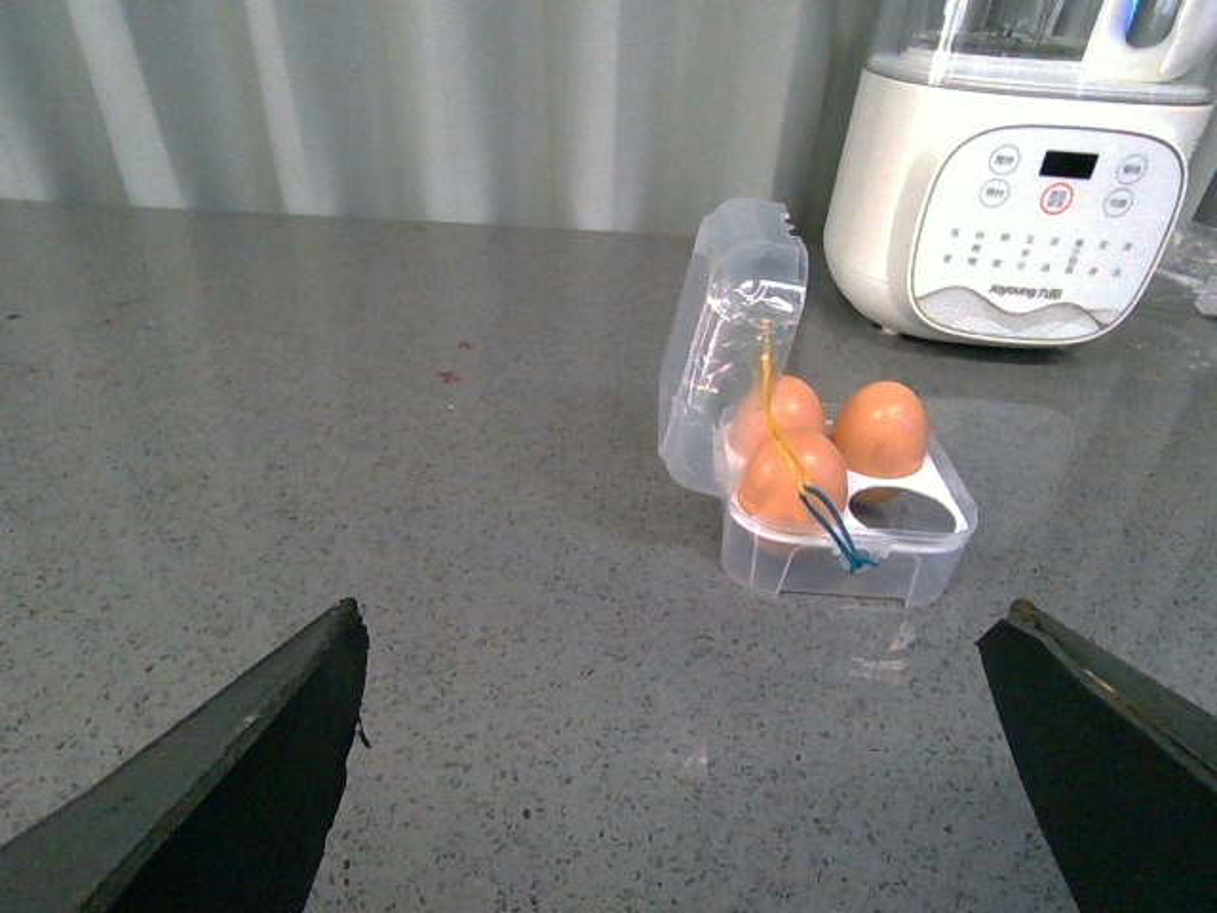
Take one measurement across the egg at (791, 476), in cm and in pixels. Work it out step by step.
True size ≈ 3.9 cm
Edges: (749, 462), (846, 495)
Apparent size = √((846 - 749)² + (495 - 462)²) = 102 px
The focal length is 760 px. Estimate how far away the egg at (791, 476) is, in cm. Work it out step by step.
Depth = focal length × true size / apparent size = 760 × 3.9 / 102 = 29.1 cm
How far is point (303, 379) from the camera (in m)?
0.451
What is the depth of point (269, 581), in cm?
30.1
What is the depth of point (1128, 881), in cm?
7.8
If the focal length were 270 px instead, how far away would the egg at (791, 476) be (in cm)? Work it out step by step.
Depth = focal length × true size / apparent size = 270 × 3.9 / 102 = 10.3 cm
